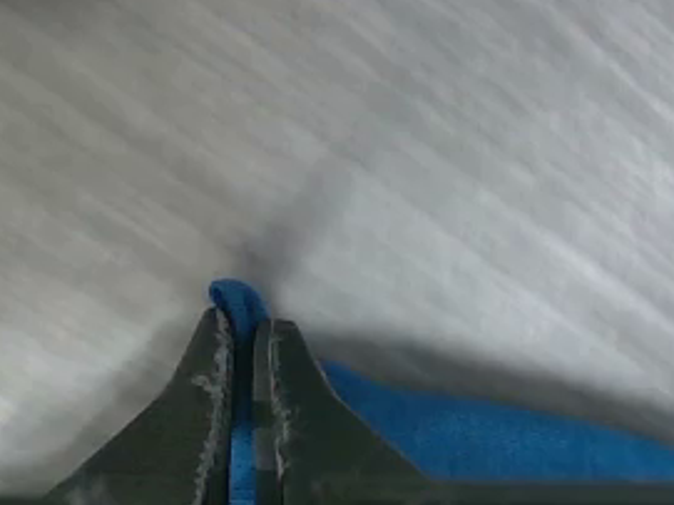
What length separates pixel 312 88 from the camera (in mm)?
146

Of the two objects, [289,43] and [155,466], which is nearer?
[155,466]

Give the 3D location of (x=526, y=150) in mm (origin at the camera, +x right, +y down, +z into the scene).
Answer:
(30, -16, 156)

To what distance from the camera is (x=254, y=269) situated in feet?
0.512

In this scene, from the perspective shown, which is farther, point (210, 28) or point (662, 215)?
point (662, 215)

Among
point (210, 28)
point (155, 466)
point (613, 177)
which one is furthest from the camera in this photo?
point (613, 177)

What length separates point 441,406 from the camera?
6.73 inches

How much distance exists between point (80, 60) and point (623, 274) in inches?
3.75

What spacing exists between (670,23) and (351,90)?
50 mm

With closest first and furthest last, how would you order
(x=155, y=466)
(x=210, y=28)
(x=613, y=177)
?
(x=155, y=466) → (x=210, y=28) → (x=613, y=177)

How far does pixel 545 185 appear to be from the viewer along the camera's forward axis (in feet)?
0.522

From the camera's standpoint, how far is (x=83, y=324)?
0.155 metres

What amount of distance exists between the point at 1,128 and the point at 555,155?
8.6 centimetres

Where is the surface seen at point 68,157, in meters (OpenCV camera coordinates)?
(-0.040, -0.014, 0.144)

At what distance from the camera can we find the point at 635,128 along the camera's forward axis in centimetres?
15.8

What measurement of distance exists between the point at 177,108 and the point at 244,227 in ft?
0.072

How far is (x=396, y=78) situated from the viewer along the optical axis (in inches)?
5.83

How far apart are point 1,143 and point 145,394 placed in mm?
48

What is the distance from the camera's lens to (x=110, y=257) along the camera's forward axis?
151 mm

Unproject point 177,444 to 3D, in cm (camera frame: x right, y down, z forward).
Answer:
(-1.5, 1.8, 9.4)

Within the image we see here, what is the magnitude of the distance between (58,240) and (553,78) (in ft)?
0.264

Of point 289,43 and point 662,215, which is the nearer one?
point 289,43

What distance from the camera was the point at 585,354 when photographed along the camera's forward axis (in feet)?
0.567
